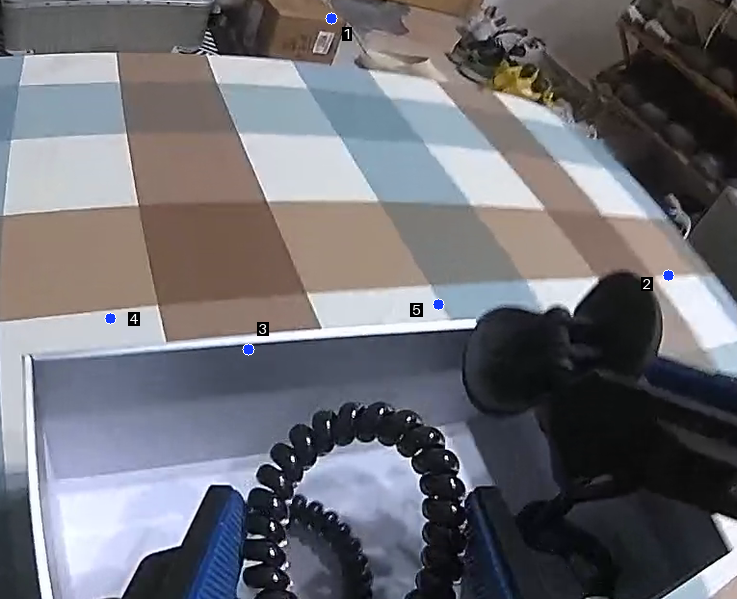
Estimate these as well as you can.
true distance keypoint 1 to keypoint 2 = 113 cm
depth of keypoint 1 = 128 cm
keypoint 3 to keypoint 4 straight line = 10 cm
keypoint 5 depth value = 28 cm
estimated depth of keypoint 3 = 14 cm
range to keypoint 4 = 21 cm
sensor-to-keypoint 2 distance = 39 cm
